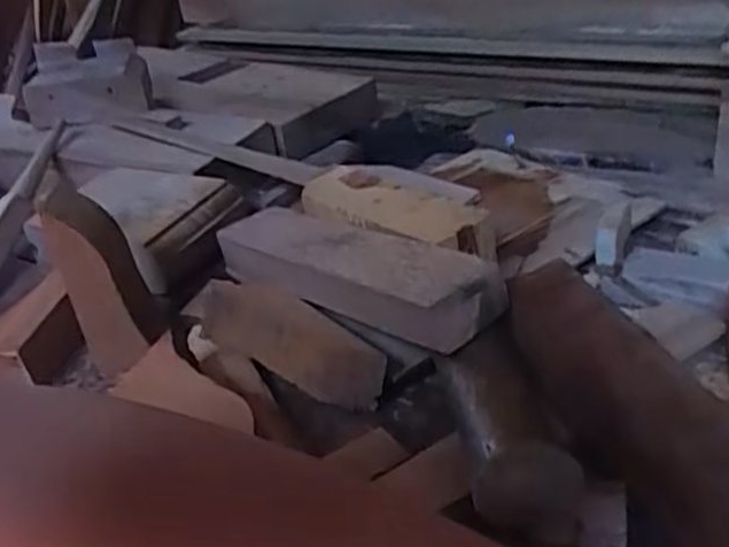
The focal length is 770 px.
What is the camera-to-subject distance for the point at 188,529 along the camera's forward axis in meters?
0.18

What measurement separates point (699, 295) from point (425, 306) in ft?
0.53

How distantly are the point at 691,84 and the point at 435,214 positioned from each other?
76.5 cm

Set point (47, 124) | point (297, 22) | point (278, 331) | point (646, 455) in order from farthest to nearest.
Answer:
point (297, 22) > point (47, 124) > point (278, 331) > point (646, 455)

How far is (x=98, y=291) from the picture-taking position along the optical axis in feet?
1.21

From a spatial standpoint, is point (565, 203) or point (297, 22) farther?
point (297, 22)

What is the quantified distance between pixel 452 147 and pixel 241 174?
0.19 meters

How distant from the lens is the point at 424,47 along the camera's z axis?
43.81 inches

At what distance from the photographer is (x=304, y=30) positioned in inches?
45.96

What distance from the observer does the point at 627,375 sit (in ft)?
0.96

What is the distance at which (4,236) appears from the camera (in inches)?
20.15

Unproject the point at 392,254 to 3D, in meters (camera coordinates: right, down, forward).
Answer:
(0.013, -0.009, 0.354)

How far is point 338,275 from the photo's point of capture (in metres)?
0.35

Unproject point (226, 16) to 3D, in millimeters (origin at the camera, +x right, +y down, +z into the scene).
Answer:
(-235, -438, 1313)

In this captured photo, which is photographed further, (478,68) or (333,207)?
(478,68)

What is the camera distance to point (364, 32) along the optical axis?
116.5cm

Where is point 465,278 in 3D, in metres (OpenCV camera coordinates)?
(0.041, 0.002, 0.313)

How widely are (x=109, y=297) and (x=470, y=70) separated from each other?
2.794 ft

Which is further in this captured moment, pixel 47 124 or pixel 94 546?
pixel 47 124

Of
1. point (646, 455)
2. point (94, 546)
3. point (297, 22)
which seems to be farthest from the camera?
point (297, 22)

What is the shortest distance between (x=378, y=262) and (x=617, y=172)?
0.29 meters

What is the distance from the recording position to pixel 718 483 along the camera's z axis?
0.24 meters

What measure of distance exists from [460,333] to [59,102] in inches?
18.13
